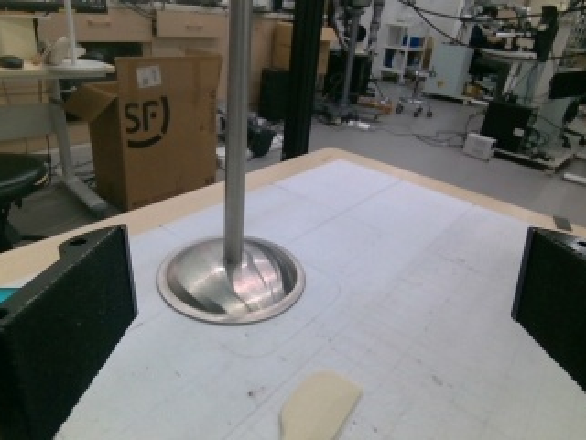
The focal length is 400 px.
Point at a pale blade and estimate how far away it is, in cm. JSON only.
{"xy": [317, 407], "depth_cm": 28.2}
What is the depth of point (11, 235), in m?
1.19
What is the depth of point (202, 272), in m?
0.40
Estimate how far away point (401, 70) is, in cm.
494.9
